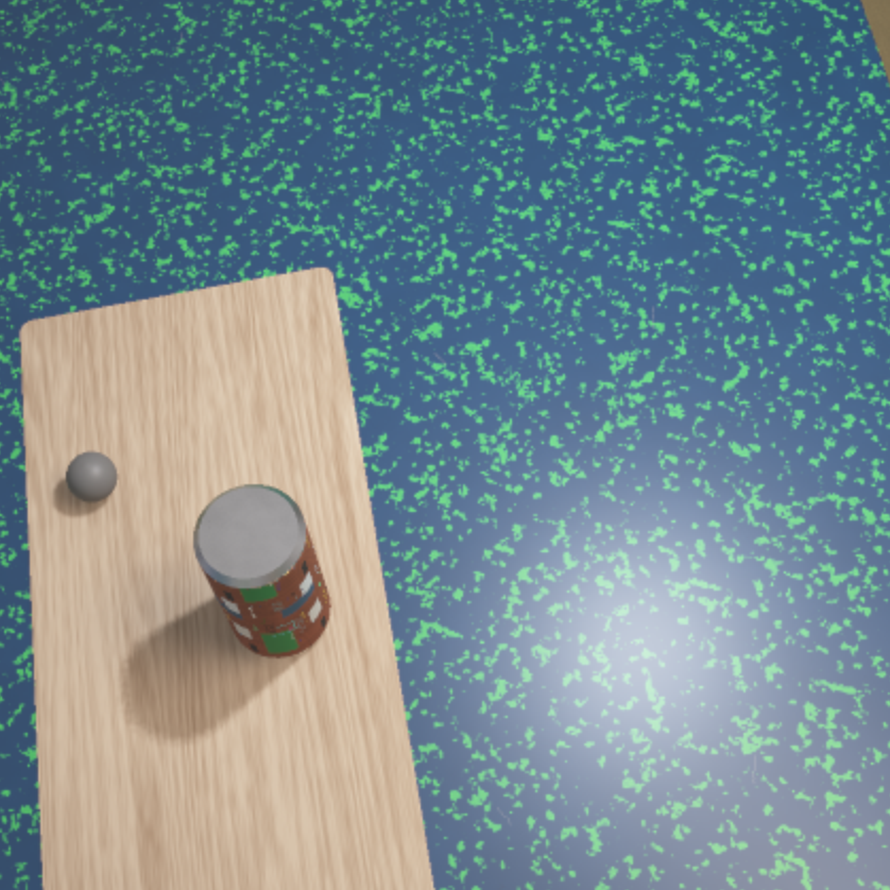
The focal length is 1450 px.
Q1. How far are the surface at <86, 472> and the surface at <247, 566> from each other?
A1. about 0.192 metres

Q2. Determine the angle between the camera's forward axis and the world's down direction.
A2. about 29 deg

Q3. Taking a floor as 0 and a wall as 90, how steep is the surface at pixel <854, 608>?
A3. about 0 deg

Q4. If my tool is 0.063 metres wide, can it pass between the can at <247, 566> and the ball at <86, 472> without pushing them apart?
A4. yes

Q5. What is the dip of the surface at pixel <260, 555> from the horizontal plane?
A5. about 0 deg

